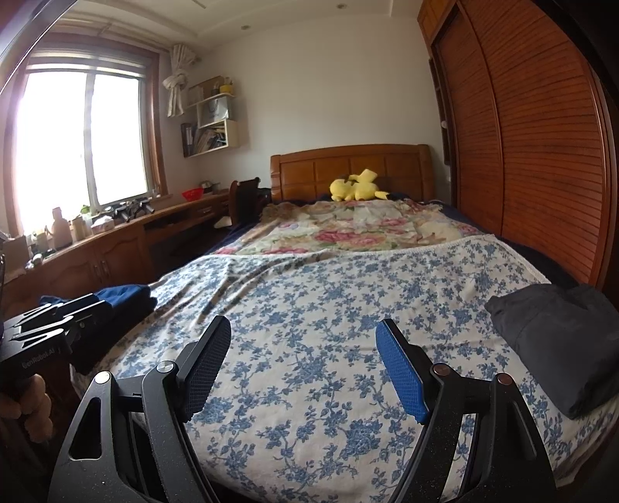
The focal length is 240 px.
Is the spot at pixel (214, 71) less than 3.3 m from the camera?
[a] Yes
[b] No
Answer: a
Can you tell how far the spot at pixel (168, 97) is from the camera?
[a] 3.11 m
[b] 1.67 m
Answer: b
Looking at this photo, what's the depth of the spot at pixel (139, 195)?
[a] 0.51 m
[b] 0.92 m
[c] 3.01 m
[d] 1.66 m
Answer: d
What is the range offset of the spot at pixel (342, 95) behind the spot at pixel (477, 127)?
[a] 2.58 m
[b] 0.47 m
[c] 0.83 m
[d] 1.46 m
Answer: c
